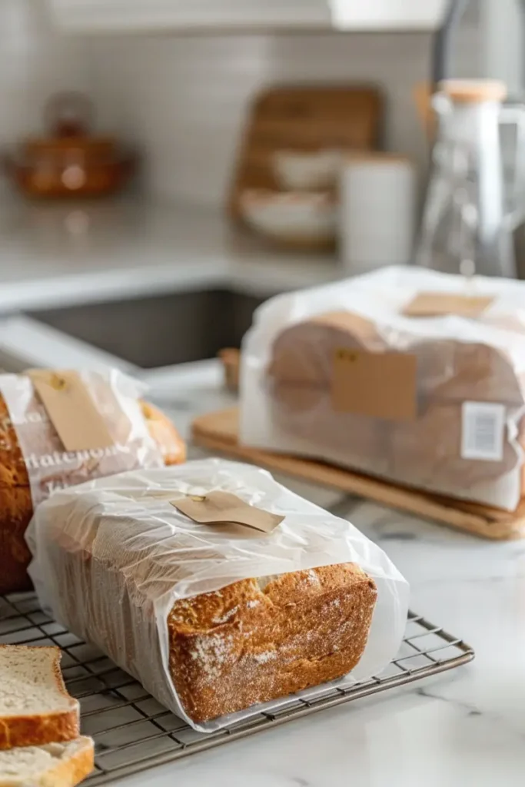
Is the white canister's width bigger than 0.12 metres? Write 1 for yes and 0 for no.
0
What size is the white ceramic bowl located at (291, 216) along its longest edge? (Unit: m) Number only.
0.12
What is the longest dimension of the white canister? (Unit: m) Number only.
0.14
Give the depth of the white ceramic bowl located at (291, 216) relative to the camera. (Unit: m) Number only.
2.28
Work out how far the white canister is from the camera's viewpoint. (Unit: m) Number only.
2.18
